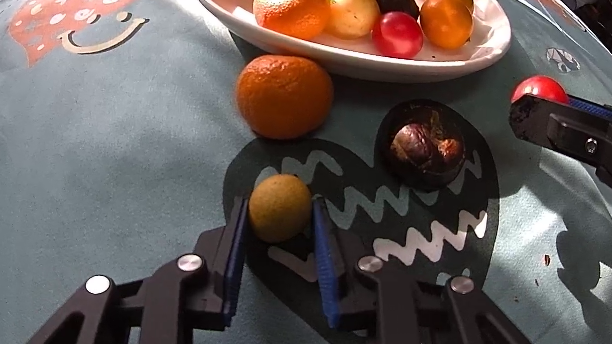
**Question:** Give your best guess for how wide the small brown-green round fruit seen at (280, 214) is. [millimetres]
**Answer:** 24

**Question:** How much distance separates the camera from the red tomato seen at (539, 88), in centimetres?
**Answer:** 9

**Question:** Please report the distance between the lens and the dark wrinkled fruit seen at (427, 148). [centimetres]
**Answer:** 12

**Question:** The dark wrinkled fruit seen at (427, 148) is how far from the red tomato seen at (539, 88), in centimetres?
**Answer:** 6

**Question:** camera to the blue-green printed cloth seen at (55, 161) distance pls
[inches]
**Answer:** 5

